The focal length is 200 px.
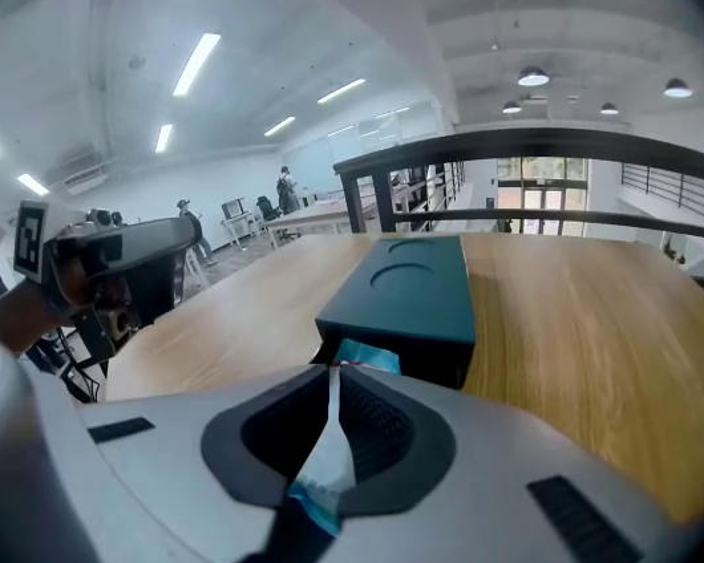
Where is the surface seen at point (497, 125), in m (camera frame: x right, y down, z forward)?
(4.902, -4.984, 4.772)

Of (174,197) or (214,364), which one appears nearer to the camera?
(214,364)

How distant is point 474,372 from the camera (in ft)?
0.628

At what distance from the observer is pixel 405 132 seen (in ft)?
14.866

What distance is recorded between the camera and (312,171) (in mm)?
6197

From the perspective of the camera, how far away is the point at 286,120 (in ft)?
14.668

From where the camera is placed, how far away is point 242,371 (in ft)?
0.807

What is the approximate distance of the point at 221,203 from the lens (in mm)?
5314

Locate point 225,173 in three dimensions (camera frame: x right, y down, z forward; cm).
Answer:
(-403.5, -345.3, 518.8)

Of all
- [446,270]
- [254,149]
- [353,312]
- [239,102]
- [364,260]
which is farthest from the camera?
[254,149]

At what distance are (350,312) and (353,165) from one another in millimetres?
655

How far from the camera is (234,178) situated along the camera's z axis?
5.468 metres

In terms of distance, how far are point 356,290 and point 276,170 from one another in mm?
8157

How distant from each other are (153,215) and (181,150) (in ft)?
6.726

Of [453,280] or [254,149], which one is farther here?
[254,149]

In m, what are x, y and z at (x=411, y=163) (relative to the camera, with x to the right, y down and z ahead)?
(0.199, -0.381, 0.588)

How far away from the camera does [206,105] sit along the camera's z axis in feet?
9.998

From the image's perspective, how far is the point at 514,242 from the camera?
417 millimetres

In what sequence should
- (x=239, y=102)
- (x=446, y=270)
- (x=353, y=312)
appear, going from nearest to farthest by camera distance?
(x=353, y=312), (x=446, y=270), (x=239, y=102)

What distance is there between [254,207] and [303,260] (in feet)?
22.809

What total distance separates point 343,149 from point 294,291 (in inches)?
248.71

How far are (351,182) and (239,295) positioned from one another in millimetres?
594

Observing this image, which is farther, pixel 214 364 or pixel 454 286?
pixel 214 364
